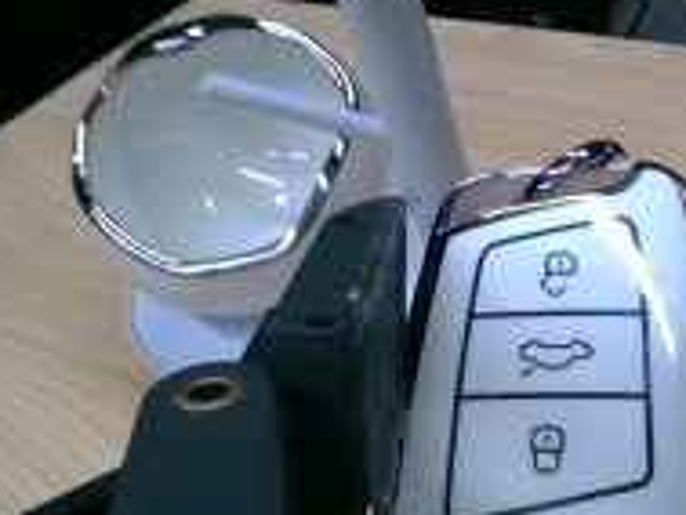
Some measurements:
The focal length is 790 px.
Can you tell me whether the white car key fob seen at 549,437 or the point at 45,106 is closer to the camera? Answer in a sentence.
The white car key fob seen at 549,437 is nearer.
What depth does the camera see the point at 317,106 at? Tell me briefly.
0.220 m.
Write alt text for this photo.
A dark gripper beside a white key fob, with a shiny-rimmed cup and a pale post on a wooden surface.
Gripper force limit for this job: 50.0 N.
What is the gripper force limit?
50.0 N
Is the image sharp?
No, the image is rather soft and low in detail.
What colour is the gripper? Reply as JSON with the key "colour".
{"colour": "black"}
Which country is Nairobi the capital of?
Kenya
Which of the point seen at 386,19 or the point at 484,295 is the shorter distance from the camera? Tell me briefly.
The point at 484,295, I think.
